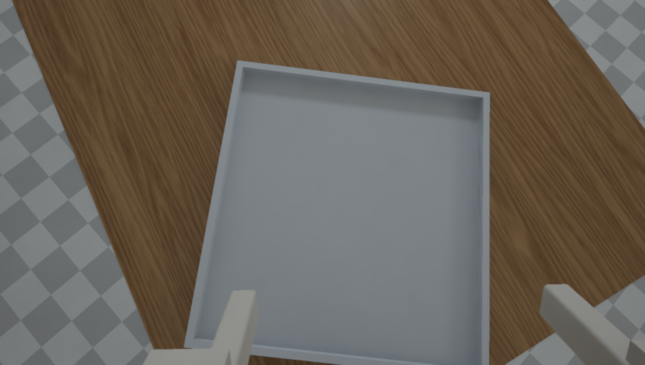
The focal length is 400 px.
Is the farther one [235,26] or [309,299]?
[235,26]

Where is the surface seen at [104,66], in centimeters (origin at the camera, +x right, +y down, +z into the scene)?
(-13.8, -7.3, 25.1)

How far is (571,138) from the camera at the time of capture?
0.255 meters

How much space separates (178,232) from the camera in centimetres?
22.7

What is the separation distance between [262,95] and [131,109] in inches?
3.18

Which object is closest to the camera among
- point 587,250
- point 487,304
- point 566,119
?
point 487,304

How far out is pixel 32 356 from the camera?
0.207 metres

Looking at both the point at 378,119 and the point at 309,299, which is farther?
the point at 378,119

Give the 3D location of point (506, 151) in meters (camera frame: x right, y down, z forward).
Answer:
(0.116, -0.020, 0.251)

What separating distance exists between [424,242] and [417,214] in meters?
0.017

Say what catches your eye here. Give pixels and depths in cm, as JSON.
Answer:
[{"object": "tray", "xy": [351, 219], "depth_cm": 23.1}]

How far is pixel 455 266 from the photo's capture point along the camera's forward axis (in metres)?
0.228

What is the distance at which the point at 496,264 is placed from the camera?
23.2 centimetres

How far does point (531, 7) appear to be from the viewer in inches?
11.01

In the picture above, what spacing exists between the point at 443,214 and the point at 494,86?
0.097 m

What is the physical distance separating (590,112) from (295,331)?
234 millimetres

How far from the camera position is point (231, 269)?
22.1 centimetres

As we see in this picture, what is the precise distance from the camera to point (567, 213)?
24.3 cm
